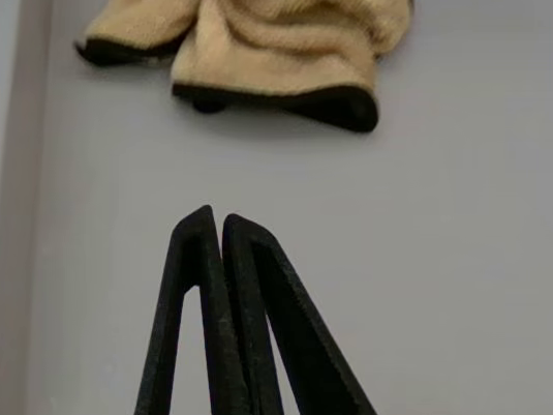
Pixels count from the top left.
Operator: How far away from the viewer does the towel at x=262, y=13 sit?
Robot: 34.3 centimetres
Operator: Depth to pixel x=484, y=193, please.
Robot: 35.1 centimetres
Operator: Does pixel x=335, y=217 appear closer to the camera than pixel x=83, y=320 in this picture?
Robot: no
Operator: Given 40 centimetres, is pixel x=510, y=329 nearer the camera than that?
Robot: yes
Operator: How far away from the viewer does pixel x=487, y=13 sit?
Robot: 43.3 centimetres
